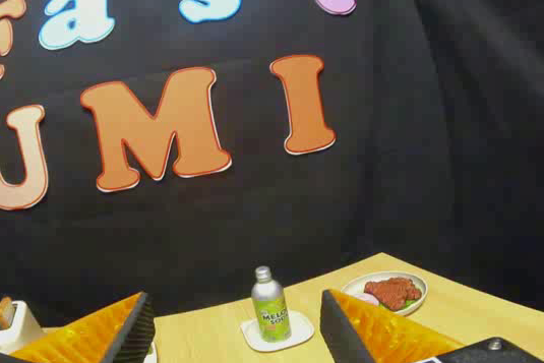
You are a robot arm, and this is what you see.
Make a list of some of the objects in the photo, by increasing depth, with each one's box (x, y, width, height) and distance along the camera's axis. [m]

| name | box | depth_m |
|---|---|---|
| green bottle | [251, 266, 40, 77] | 0.552 |
| white plate with food | [342, 271, 86, 44] | 0.587 |
| orange letter | [80, 67, 152, 125] | 0.855 |
| orange letter | [269, 55, 67, 101] | 0.927 |

